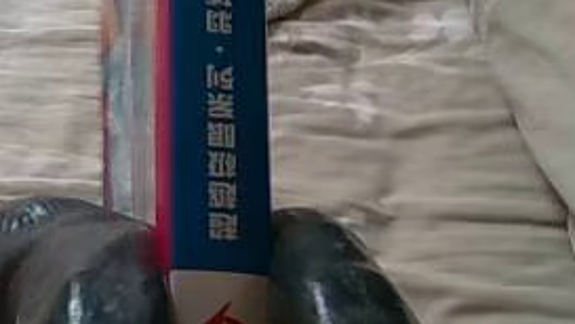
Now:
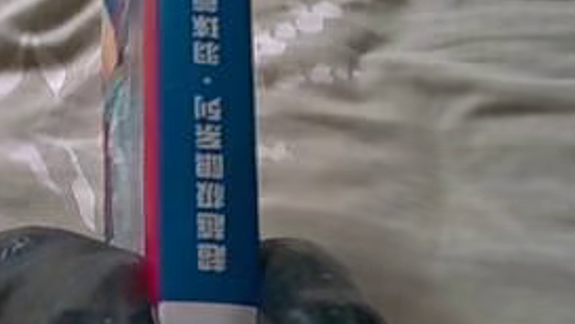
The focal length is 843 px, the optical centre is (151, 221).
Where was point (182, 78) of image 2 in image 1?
moved
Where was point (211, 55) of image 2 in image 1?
moved
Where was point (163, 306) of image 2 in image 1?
moved
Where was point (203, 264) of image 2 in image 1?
moved
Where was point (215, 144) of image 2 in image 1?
moved
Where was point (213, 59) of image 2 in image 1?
moved
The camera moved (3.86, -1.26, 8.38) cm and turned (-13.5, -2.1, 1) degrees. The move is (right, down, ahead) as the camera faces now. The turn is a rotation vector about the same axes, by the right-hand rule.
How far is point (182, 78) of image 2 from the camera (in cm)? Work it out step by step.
In image 1: it moved, so can't triangulate
Depth ≈ 9.1 cm
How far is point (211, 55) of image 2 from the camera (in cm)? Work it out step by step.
In image 1: it moved, so can't triangulate
Depth ≈ 9.2 cm
